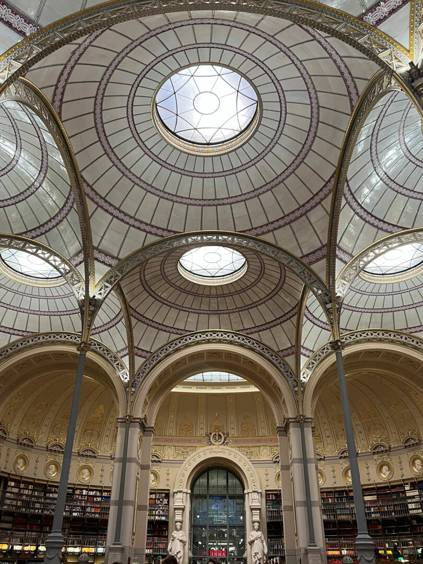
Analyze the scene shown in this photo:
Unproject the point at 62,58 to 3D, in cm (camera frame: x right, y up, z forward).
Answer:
(-438, 656, 1294)

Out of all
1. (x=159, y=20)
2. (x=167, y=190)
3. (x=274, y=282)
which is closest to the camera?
(x=159, y=20)

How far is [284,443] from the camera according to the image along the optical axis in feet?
73.0

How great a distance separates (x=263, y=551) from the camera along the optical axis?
22.1m

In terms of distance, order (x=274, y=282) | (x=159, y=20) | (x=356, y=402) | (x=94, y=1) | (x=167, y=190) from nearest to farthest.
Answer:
(x=94, y=1) → (x=159, y=20) → (x=167, y=190) → (x=274, y=282) → (x=356, y=402)

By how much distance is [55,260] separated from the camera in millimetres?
17750

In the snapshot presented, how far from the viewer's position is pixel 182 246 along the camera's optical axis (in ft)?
61.3

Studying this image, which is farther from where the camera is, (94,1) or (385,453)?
(385,453)

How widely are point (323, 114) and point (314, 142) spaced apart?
1126 millimetres

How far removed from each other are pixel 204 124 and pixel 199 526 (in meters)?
23.6

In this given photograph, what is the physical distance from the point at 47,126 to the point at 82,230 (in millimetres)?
3932

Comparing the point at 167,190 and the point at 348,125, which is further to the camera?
the point at 167,190

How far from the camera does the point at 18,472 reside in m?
24.3

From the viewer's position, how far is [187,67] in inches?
582

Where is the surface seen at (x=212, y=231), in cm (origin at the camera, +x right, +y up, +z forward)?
(3, 209, 1808)

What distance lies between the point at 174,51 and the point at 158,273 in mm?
10521

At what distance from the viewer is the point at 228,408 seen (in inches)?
1152

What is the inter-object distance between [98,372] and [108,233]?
8825mm

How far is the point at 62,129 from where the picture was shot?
14.1m

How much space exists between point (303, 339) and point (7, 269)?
15.8 m

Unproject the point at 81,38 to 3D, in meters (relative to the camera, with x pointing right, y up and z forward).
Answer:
(-3.80, 7.12, 12.89)

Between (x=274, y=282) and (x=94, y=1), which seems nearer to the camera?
(x=94, y=1)

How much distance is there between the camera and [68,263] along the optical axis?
1764 centimetres
